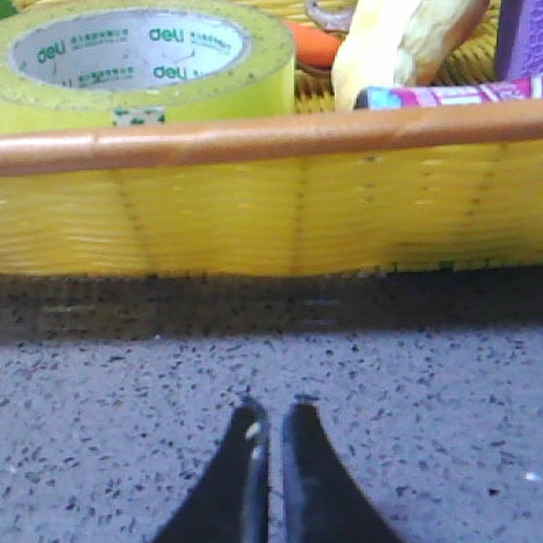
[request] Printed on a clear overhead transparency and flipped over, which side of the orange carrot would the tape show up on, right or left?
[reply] right
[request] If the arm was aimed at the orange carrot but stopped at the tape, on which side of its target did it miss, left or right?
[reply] left
